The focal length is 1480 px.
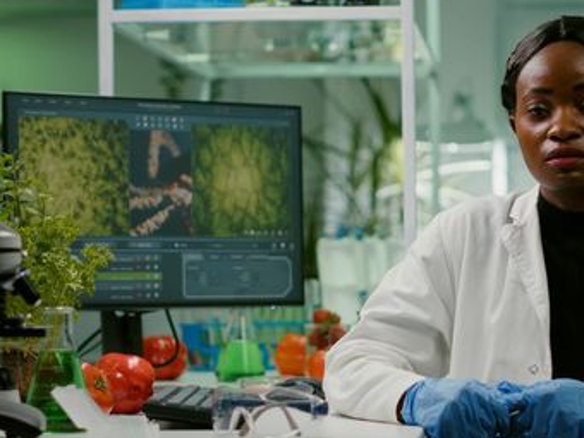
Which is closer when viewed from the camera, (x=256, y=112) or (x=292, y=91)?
(x=256, y=112)

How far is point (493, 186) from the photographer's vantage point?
5.17m

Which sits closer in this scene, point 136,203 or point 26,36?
point 136,203

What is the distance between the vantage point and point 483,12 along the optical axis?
18.0 ft

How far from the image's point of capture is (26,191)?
2.08 m

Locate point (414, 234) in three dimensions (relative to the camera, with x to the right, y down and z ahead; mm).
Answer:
(232, 29, 2782)

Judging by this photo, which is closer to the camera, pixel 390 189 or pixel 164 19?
pixel 164 19

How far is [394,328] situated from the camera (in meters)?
2.08

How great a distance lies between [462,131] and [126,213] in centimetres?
283

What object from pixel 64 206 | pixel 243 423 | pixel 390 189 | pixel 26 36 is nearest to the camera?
pixel 243 423

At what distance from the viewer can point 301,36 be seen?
3.22m

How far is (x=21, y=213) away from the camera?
2.10 meters

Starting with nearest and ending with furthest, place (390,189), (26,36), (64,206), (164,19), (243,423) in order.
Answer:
(243,423), (64,206), (164,19), (390,189), (26,36)

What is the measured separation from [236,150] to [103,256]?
531mm

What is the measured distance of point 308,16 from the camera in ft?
9.56

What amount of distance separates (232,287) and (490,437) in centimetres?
96

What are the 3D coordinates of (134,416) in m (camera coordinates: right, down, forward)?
(-0.20, 0.25, 1.89)

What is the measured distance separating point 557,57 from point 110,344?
100 centimetres

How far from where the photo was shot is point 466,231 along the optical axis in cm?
213

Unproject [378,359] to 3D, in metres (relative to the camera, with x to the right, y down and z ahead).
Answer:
(0.12, 0.19, 2.01)

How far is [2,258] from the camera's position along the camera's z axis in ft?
5.70

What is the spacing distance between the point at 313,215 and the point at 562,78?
9.74 feet

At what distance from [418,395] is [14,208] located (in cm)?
65
